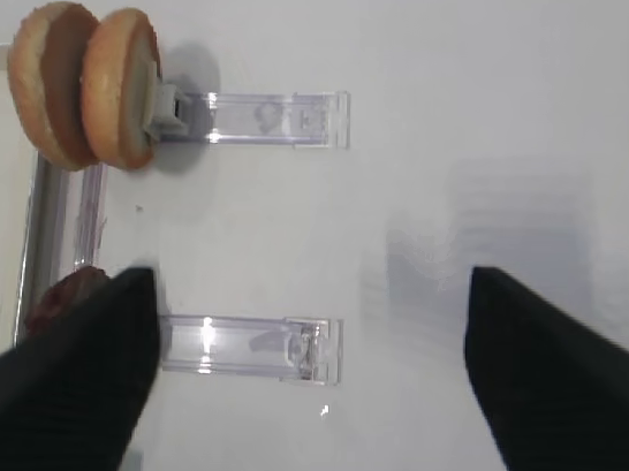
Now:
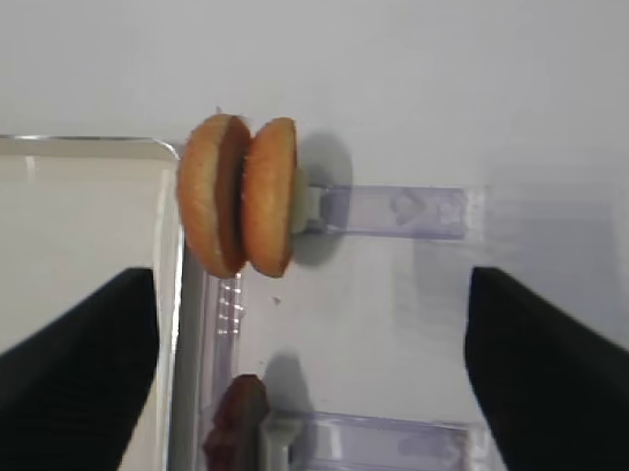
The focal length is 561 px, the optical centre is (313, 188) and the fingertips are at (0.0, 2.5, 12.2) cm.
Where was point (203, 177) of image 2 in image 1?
[30, 48]
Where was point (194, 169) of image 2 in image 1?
[23, 41]
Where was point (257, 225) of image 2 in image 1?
[92, 105]
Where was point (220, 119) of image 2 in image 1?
[61, 3]
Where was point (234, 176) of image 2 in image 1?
[74, 61]
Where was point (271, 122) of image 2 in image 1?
[117, 10]
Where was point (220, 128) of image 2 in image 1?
[58, 9]
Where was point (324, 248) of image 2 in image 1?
[188, 156]
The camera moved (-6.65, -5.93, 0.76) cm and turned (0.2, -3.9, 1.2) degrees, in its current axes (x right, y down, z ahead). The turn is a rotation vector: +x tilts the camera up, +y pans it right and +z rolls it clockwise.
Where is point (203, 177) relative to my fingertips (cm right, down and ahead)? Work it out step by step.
Match in image 1: (30, 48)
Lens distortion: small
Corrected for the turn = (30, 48) rotated by (-0.2, 3.9, -1.2) degrees = (74, 60)
Disparity in x = 74 - 203 = -129 px
Pixels from centre = 74 - 313 = -239 px
Depth = (focal length * move right - pixels from centre * move ahead) / disparity = (561 * (-6.65) - (-239) * 0.76) / (-129) = (-3730.65 - (-181.64)) / (-129) = -3549.01 / (-129) = 27.5 cm
Right of the camera = (x - centre x) * depth / focal length = (203 - 313) * 27.5 / 561 = -5.4 cm
Down from the camera = (y - centre y) * depth / focal length = (177 - 188) * 27.5 / 561 = -0.5 cm
From the fingertips = (right, down, depth) - fingertips = (-5.4, -0.5, 27.5) - (0.0, 2.5, 12.2) = (-5.4, -3.0, 15.3) cm
Would closing now pinch that exact spot? no
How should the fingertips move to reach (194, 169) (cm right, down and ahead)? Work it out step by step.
Match in image 1: (23, 41)
Lens distortion: small
Corrected for the turn = (23, 41) rotated by (-0.2, 3.9, -1.2) degrees = (67, 53)
Disparity in x = 67 - 194 = -127 px
Pixels from centre = 67 - 313 = -246 px
Depth = (focal length * move right - pixels from centre * move ahead) / disparity = (561 * (-6.65) - (-246) * 0.76) / (-127) = (-3730.65 - (-186.96)) / (-127) = -3543.69 / (-127) = 27.9 cm
Right of the camera = (x - centre x) * depth / focal length = (194 - 313) * 27.9 / 561 = -5.9 cm
Down from the camera = (y - centre y) * depth / focal length = (169 - 188) * 27.9 / 561 = -0.9 cm
From the fingertips = (right, down, depth) - fingertips = (-5.9, -0.9, 27.9) - (0.0, 2.5, 12.2) = (-5.9, -3.4, 15.7) cm
Would closing now pinch that exact spot? no
